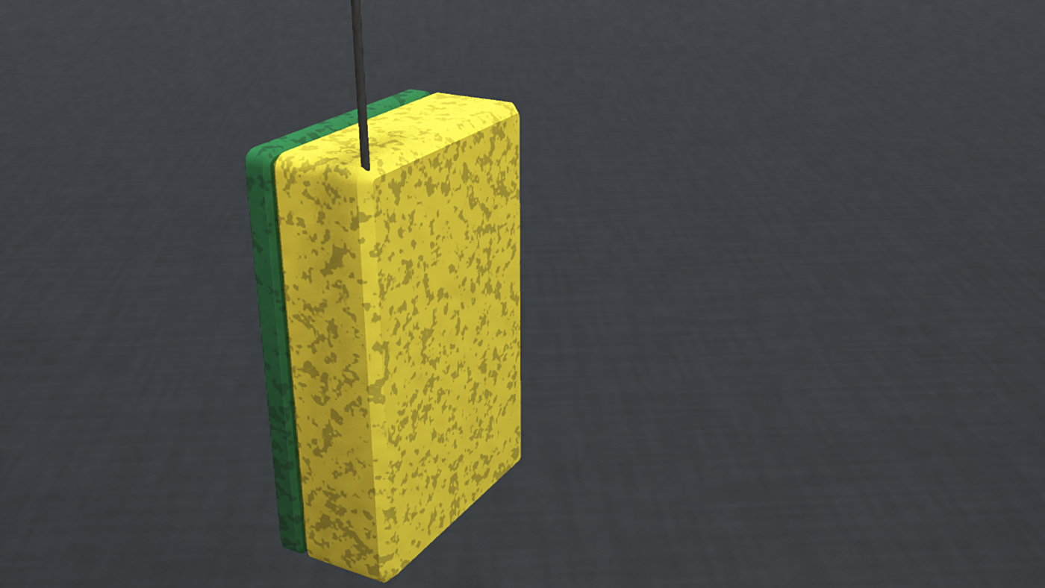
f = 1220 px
Distance of the spot at pixel (285, 495) relative to the sponge at pixel (389, 321)?

approximately 4.9 centimetres

For this image, determine the depth of the spot at pixel (285, 495).

approximately 25.1 centimetres

Tell me: the sponge at pixel (389, 321) or the spot at pixel (742, 168), which is nearer the camera?

the sponge at pixel (389, 321)

Is the spot at pixel (1040, 128) or is the spot at pixel (286, 322) the farther one from the camera?

the spot at pixel (1040, 128)

How far into the scene is the spot at pixel (210, 4), counting from the camera?

approximately 126.3 centimetres

From where the camera stands, is the spot at pixel (1013, 155) or the spot at pixel (473, 512) closer?

the spot at pixel (473, 512)

